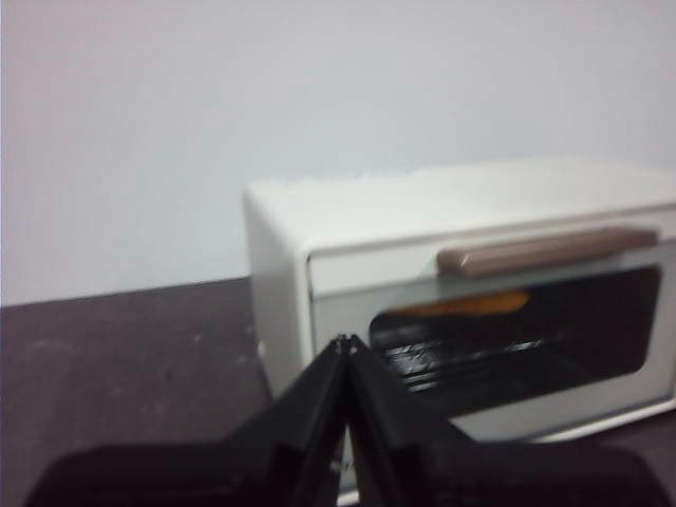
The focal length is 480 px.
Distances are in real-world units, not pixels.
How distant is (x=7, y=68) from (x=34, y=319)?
32.7 centimetres

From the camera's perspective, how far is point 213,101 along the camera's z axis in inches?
26.71

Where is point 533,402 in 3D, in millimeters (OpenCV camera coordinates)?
(131, 104, 337)

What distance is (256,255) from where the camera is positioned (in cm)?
38.8

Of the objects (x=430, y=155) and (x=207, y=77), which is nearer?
(x=207, y=77)

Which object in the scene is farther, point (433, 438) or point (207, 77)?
point (207, 77)

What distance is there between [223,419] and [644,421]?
0.36 m

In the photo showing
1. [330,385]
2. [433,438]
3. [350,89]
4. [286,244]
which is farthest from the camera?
[350,89]

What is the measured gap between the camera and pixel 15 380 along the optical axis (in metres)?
0.50

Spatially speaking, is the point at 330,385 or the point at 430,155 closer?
the point at 330,385

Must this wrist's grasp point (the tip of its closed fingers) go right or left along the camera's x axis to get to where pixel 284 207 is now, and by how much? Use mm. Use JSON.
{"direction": "left", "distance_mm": 43}

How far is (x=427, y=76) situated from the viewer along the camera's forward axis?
28.90 inches

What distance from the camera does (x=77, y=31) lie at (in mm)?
616

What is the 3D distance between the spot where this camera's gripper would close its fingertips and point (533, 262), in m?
0.17

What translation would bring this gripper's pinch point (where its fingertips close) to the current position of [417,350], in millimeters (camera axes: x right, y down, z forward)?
(65, 59, 318)

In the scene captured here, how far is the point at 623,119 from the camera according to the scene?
2.751 feet

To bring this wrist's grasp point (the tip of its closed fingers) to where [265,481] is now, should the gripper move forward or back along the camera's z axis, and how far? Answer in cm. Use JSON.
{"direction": "back", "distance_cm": 7.1}

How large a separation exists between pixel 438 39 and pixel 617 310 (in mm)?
509

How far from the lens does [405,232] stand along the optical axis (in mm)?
261

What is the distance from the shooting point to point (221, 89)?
0.68m

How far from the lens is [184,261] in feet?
2.43

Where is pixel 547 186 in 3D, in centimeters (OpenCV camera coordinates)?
(15.2, -5.1, 36.3)

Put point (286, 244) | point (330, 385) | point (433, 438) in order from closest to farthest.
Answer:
point (433, 438), point (330, 385), point (286, 244)

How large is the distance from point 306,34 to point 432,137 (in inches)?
9.73

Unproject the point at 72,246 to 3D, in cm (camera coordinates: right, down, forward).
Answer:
(-39.3, -1.1, 69.3)

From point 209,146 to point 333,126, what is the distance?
0.18m

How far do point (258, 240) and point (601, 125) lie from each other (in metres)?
0.72
